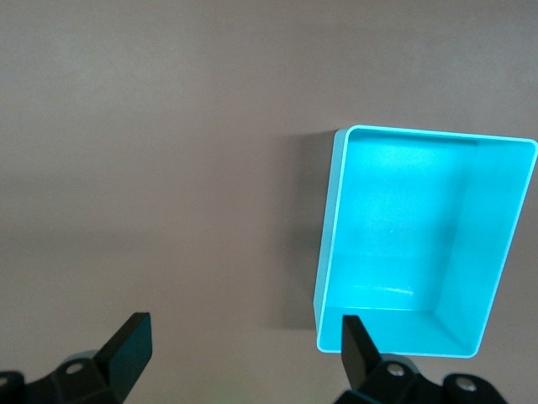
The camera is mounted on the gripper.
- forward reach from the jaw tips to the turquoise bin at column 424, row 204: 35.4 cm
- wrist image vertical delta from the tool axis to the turquoise bin: up: 1.7 cm
- the turquoise bin L-R distance from jaws: right: 25.9 cm
